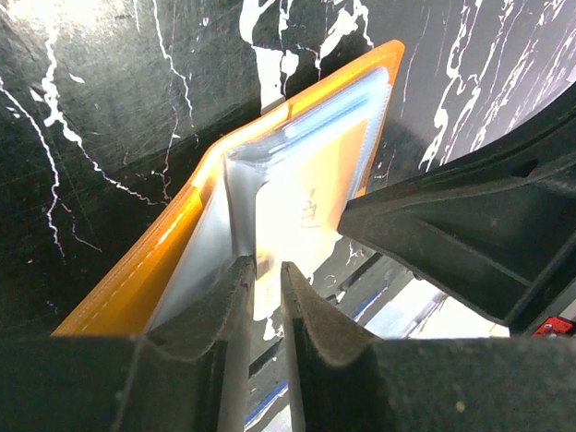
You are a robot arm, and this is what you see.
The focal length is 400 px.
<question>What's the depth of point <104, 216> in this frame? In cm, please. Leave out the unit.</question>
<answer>10.3</answer>
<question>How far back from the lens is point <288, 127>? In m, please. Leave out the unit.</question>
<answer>0.124</answer>
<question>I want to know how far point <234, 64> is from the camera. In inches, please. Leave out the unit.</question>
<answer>4.2</answer>
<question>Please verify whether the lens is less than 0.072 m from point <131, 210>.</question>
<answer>No.</answer>
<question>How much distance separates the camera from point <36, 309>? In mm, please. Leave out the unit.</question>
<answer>102</answer>
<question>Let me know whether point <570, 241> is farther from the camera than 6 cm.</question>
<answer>Yes.</answer>
